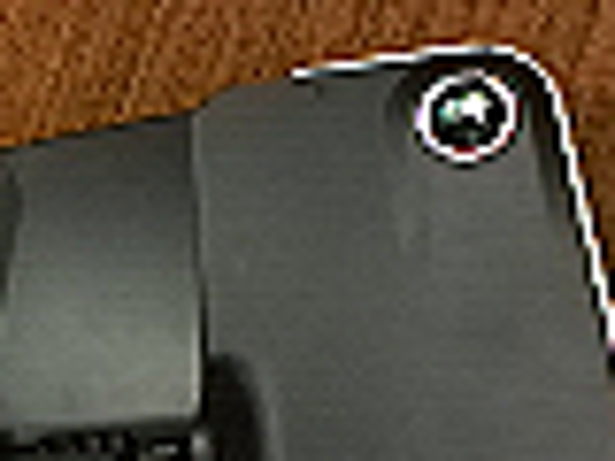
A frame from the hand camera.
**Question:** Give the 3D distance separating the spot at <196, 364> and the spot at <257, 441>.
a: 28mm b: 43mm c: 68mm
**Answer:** c: 68mm

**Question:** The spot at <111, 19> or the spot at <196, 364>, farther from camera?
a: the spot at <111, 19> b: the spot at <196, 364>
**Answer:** a: the spot at <111, 19>

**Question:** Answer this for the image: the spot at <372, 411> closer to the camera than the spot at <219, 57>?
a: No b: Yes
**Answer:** b: Yes

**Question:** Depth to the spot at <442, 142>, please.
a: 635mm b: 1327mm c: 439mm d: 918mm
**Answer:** c: 439mm

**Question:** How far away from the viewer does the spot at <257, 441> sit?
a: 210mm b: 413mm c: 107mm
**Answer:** b: 413mm

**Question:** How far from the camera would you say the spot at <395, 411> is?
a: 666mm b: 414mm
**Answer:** b: 414mm

